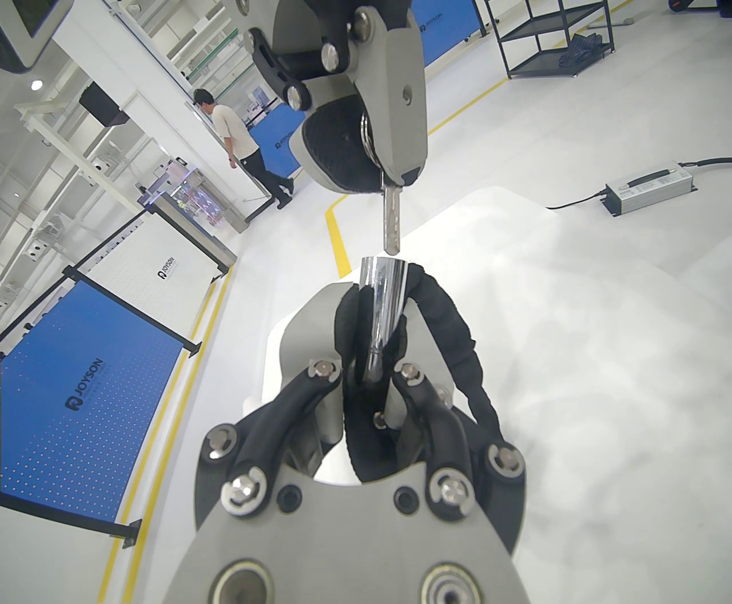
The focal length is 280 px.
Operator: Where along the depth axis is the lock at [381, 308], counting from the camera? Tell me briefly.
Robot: Around 11 cm.
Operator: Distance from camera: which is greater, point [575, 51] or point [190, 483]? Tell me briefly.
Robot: Looks like point [575, 51].
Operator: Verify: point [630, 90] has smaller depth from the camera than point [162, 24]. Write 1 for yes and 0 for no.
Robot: 1
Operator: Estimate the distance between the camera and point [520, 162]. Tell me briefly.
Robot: Roughly 159 cm from the viewpoint.
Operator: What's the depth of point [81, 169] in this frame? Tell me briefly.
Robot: Depth: 420 cm.
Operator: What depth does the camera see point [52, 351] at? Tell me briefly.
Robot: 162 cm.
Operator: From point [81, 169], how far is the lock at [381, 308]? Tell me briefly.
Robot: 648 cm or so.
